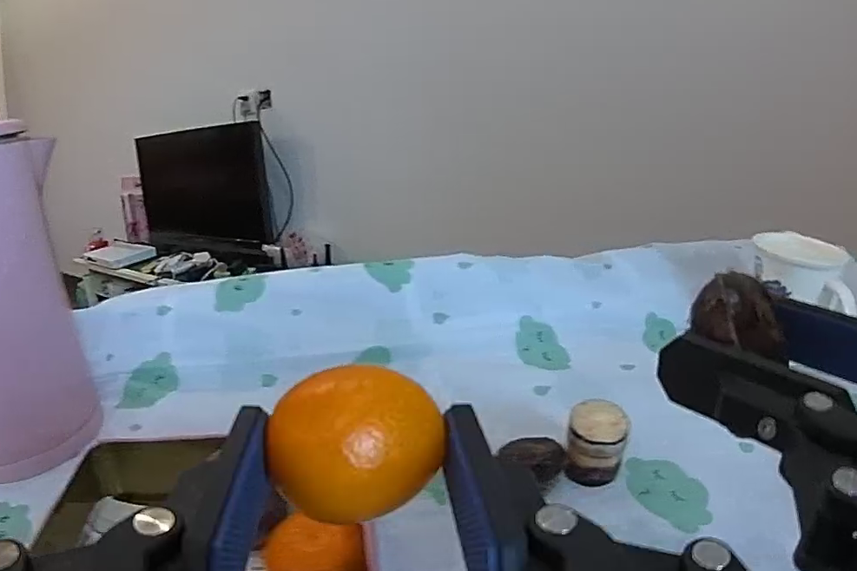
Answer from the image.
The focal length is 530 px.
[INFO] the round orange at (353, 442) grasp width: 1.5 inches
